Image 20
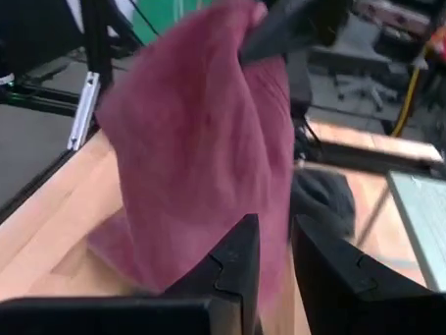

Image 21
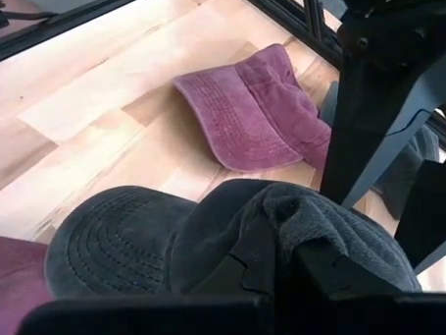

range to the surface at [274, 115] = 0.34 m
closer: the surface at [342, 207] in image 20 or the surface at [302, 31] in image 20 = The surface at [302, 31] in image 20
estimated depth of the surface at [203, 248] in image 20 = 0.20 m
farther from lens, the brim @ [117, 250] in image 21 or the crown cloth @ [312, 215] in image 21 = The brim
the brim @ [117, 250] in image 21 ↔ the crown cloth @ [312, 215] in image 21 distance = 0.10 m
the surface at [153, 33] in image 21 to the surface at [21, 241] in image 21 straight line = 0.29 m
